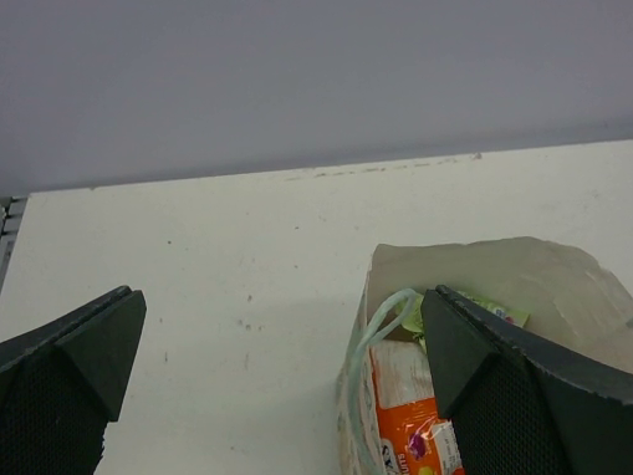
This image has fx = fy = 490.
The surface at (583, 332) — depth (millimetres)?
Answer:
320 mm
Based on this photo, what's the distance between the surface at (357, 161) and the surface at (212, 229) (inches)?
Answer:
9.3 in
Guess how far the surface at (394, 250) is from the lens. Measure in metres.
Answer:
0.300 m
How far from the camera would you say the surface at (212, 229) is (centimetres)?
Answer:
64.0 cm
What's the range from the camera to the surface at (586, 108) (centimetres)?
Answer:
69.1 cm
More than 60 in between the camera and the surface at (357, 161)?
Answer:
no
